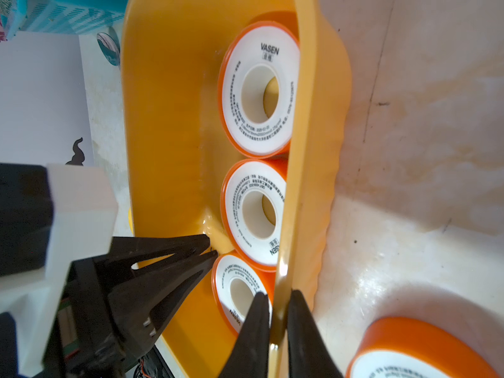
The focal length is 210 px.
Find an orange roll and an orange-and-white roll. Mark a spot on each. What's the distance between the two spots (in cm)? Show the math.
Orange roll: at (237, 281), depth ≈ 17.2 cm
Orange-and-white roll: at (252, 201), depth ≈ 15.5 cm
Difference across the image ≈ 6.4 cm
Depth difference = 17.2 - 15.5 = 1.7 cm
Straight-line distance = √(difference across the image² + depth difference²) = √(6.4² + 1.7²) = 6.6 cm
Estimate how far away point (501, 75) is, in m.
0.083
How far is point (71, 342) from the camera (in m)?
0.115
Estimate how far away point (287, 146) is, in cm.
12.3
